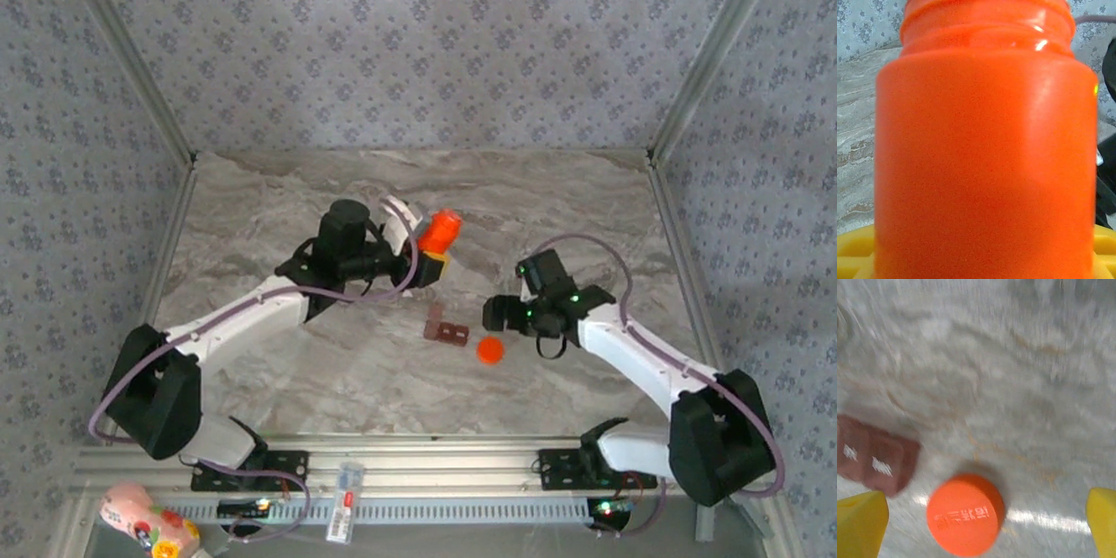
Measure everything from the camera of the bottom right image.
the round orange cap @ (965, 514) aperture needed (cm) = 5.3
